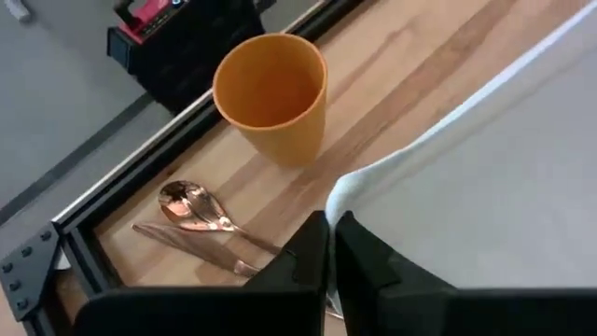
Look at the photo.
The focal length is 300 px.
<question>So is the spoon located at [190, 205] further from the camera than 0.47m, would you say?
A: Yes B: No</question>
<answer>B</answer>
<question>distance the knife located at [190, 248] and the orange cup located at [271, 93]
A: 0.158m B: 0.331m C: 0.695m D: 1.458m</question>
<answer>A</answer>
<question>Give the range difference of the point at [69, 63] relative to the knife located at [190, 248].
A: 1.267m B: 0.795m</question>
<answer>A</answer>
<question>What distance is the point at [90, 196] from the camera at?
A: 1.287m B: 2.725m C: 0.287m D: 0.608m</question>
<answer>C</answer>
<question>Estimate the distance between the camera and the orange cup located at [271, 93].
A: 0.250m B: 0.131m</question>
<answer>A</answer>
<question>Could you estimate how much farther the point at [64, 147] is from the camera than the point at [327, 219]?
A: 1.265m B: 2.148m</question>
<answer>A</answer>
<question>Work out how far the point at [89, 130] is from the camera's viewpoint.
A: 1.371m B: 0.549m C: 0.867m D: 0.347m</question>
<answer>A</answer>
<question>I want to know how far the point at [76, 95] is from the camera.
A: 1.458m B: 2.860m</question>
<answer>A</answer>
